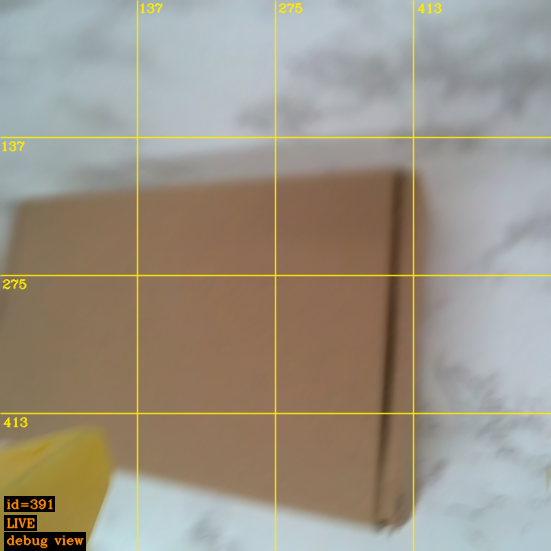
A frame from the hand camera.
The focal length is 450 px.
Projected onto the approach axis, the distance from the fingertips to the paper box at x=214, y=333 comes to 132 millimeters.
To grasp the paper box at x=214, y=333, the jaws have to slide left.
